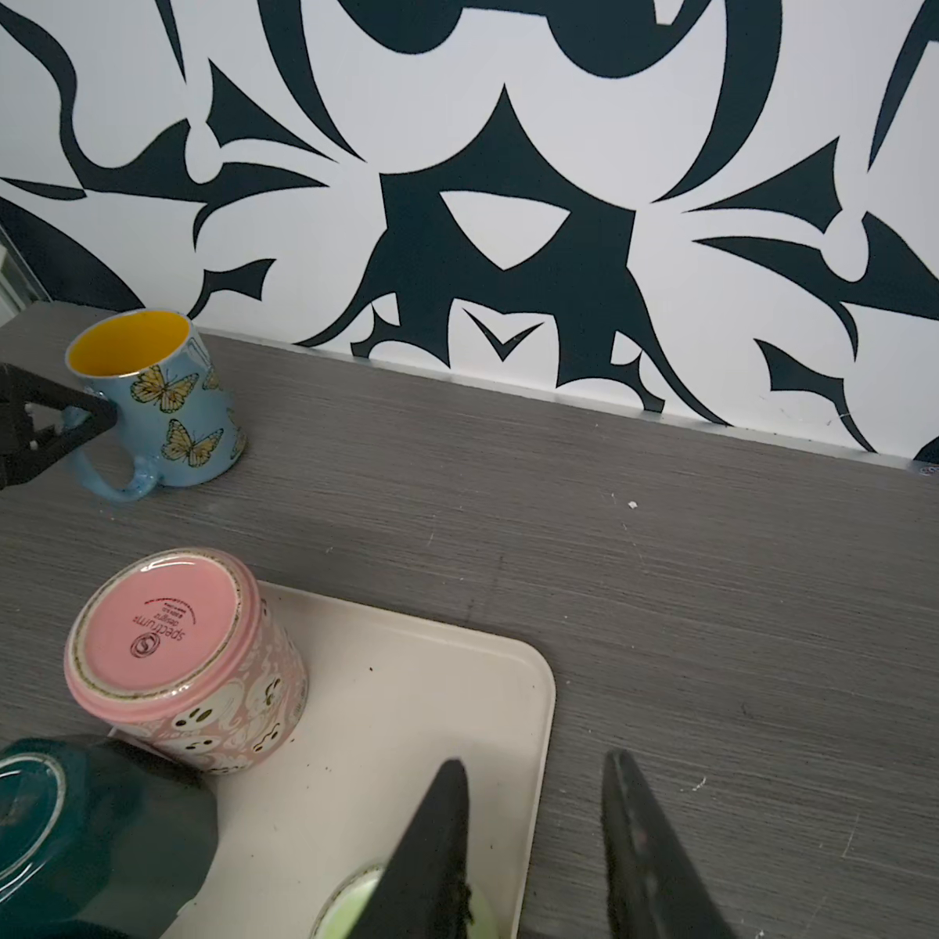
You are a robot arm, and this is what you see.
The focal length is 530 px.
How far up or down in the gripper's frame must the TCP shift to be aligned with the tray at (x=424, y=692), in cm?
20.1 cm down
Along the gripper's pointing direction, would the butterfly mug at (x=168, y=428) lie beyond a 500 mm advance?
no
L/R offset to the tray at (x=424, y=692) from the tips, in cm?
7.5 cm to the left
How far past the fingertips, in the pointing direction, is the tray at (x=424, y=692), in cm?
20.0 cm
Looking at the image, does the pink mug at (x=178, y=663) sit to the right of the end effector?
no
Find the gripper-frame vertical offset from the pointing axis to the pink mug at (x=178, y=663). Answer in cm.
10.5 cm down
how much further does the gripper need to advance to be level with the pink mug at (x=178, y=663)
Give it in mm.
131 mm
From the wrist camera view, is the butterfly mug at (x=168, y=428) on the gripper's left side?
yes
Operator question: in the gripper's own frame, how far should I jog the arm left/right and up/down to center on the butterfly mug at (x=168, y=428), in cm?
28.7 cm to the left, then 6.9 cm down
